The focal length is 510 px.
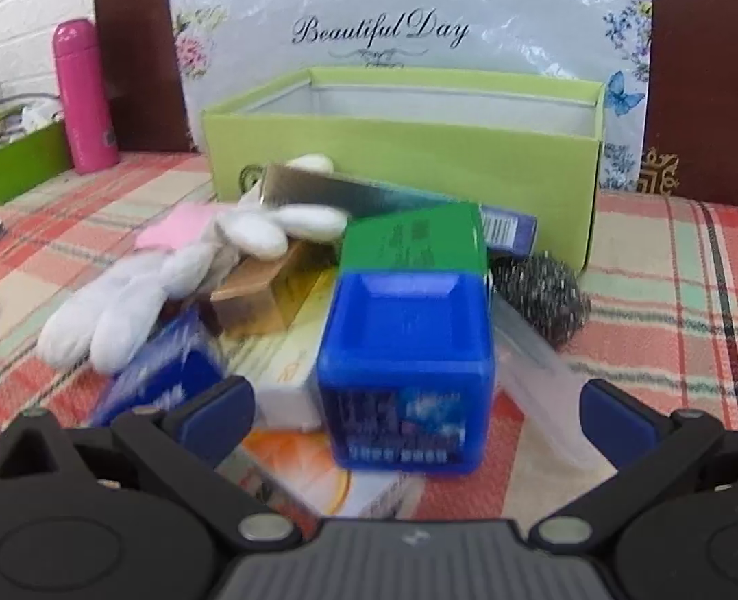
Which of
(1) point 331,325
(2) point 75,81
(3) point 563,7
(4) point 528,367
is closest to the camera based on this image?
(1) point 331,325

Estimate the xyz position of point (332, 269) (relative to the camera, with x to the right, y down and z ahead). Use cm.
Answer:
(-1.9, -1.5, 26.1)

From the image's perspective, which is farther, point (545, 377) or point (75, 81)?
point (75, 81)

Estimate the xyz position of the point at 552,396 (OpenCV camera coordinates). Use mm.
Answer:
(71, 39, 189)

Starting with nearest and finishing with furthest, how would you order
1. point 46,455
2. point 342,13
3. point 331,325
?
1. point 46,455
2. point 331,325
3. point 342,13

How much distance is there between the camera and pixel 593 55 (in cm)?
34.3

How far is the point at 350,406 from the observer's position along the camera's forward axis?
0.503 ft

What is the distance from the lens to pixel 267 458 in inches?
7.28

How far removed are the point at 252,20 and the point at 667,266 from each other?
42.8cm

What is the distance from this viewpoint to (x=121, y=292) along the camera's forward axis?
0.241m

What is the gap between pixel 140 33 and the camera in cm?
50.1

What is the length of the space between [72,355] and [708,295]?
1.152ft

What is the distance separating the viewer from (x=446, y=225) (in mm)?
218

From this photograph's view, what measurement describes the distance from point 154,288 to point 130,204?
0.242m

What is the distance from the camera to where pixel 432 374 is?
0.467 ft

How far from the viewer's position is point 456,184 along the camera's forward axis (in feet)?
0.935

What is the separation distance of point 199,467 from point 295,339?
0.452ft

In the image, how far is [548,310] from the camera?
223mm

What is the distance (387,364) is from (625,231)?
0.261 metres

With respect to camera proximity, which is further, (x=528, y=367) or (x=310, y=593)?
(x=528, y=367)

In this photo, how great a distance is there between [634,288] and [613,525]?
256 mm

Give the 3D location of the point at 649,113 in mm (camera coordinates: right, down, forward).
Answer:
(228, -150, 350)
